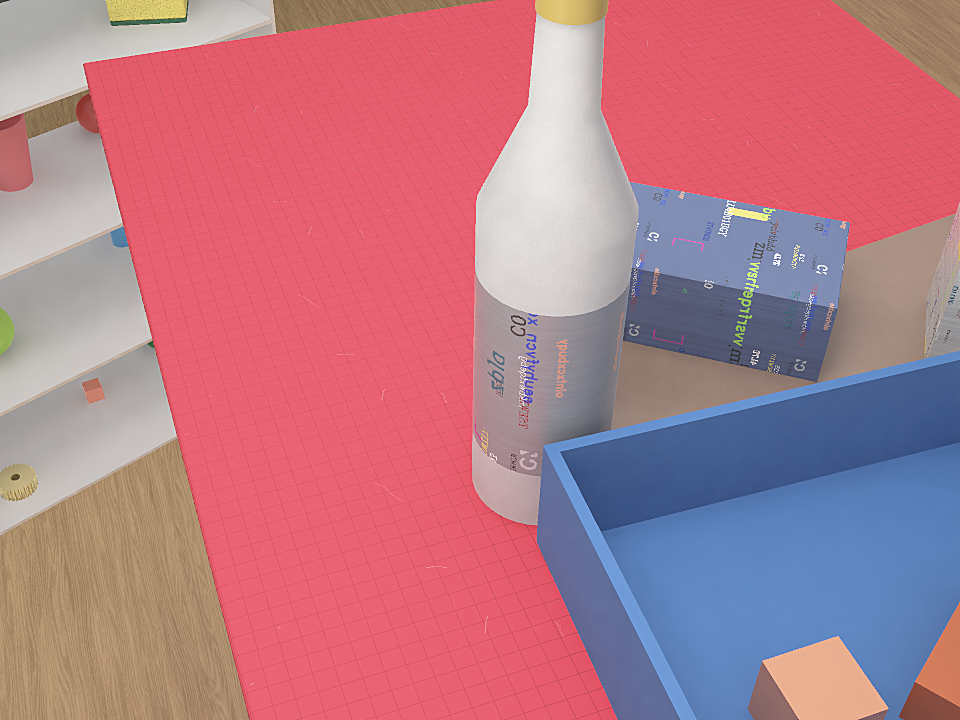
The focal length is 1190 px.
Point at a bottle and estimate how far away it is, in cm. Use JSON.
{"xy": [550, 267], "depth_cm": 53.3}
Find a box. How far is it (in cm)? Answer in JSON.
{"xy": [734, 281], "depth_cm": 71.7}
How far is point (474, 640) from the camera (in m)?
0.599
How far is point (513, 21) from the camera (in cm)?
110.2
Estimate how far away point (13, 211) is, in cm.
160.4
